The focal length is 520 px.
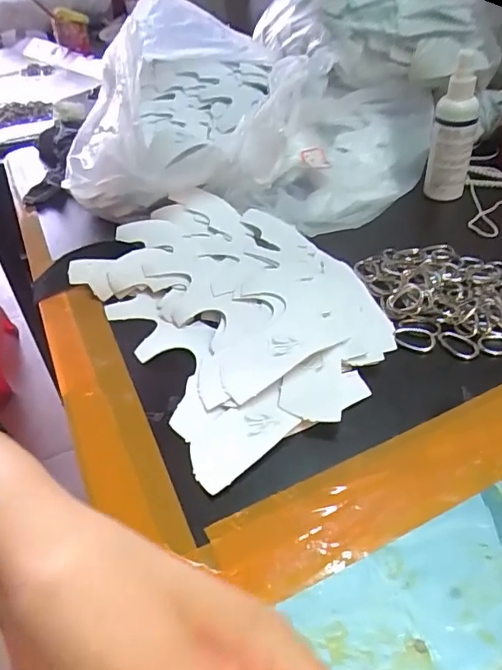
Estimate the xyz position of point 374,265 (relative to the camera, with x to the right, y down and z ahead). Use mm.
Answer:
(103, -58, 430)

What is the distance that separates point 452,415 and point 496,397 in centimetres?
3.4

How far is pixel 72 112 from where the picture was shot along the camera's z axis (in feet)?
2.521

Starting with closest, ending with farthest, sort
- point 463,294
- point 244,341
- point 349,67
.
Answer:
point 244,341 → point 463,294 → point 349,67

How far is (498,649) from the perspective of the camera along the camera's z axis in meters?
0.220

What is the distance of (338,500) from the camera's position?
0.275 m

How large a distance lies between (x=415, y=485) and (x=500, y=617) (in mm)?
69

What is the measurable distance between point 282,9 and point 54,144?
317 millimetres

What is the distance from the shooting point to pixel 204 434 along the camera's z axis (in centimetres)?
31.0

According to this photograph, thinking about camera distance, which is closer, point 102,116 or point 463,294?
point 463,294

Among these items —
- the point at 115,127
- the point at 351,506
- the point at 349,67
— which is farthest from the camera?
the point at 349,67

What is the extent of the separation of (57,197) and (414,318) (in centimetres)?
39.8

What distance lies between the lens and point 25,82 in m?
1.019

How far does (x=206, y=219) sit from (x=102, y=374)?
17.7 cm

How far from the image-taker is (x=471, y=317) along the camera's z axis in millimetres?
372

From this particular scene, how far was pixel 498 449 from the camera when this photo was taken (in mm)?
293

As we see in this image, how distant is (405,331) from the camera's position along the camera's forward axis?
14.71 inches

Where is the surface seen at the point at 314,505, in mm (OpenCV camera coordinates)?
(34, 91, 275)

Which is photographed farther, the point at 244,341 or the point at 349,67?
the point at 349,67

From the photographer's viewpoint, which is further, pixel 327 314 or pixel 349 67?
pixel 349 67

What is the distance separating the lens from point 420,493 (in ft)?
0.898

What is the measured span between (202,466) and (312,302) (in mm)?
141

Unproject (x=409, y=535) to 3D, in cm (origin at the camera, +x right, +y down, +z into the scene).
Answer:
(7.9, 10.0, 25.9)
